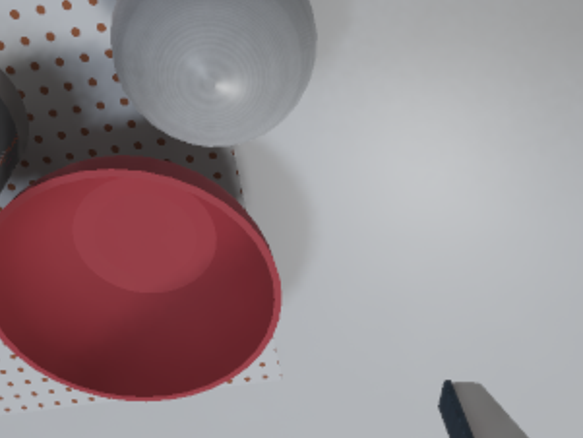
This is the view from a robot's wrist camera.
From the viewpoint of this photo, the bowl @ [128, 280] is 30.2 centimeters away.
The camera is separated from point [243, 293] by 28.8 centimeters.
The scene depth at the ball @ [214, 37] is 18.1 centimeters.
The depth of point [568, 280] is 32.3 centimeters.
In this photo, of point [343, 367] and point [407, 202], the more distant one is point [343, 367].
The camera is separated from point [20, 140] by 25.1 centimeters.
